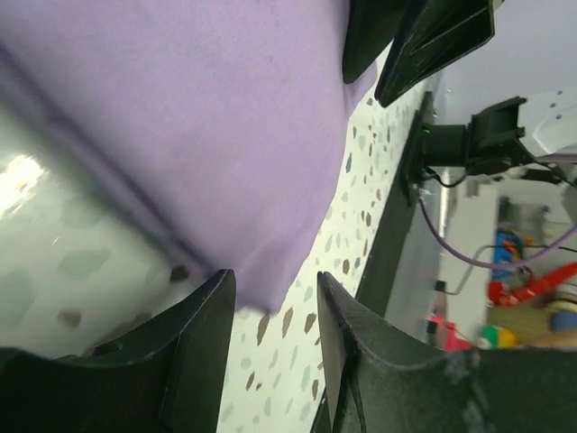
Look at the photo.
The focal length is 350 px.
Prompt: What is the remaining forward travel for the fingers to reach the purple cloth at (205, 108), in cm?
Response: around 4.2cm

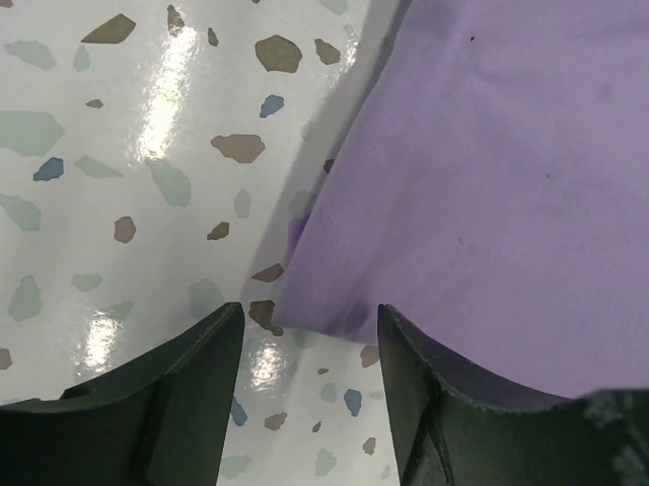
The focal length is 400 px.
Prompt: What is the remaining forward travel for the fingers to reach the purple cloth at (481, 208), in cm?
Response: around 5.2cm

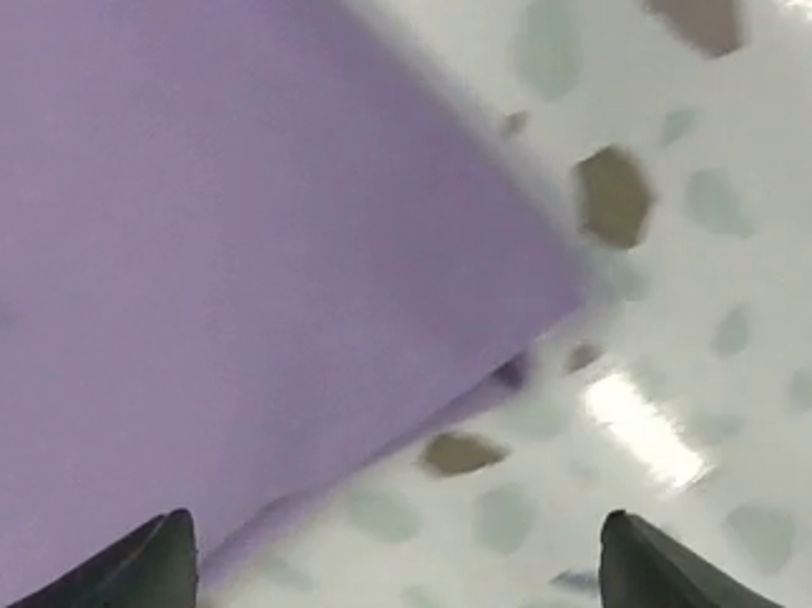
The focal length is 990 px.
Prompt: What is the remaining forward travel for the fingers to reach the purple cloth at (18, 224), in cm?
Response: around 10.7cm

